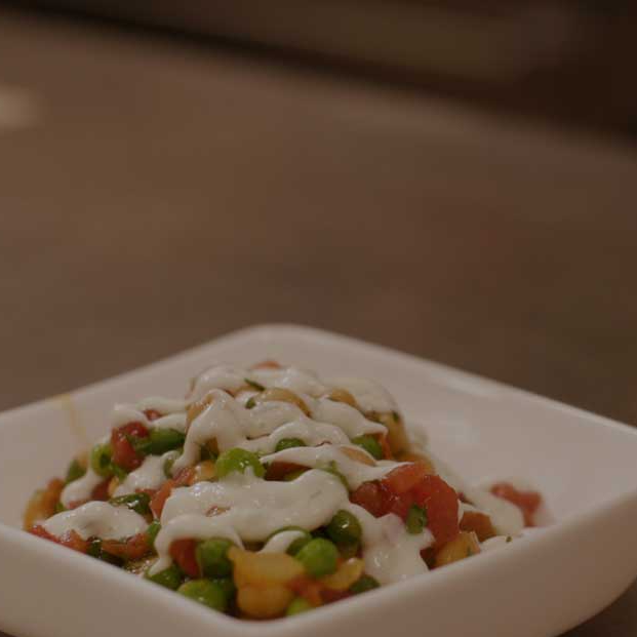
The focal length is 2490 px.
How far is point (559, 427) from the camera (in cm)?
62.7
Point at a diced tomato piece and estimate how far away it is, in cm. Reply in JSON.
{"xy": [438, 508], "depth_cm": 53.8}
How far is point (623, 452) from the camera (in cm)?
60.4
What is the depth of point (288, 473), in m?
0.533
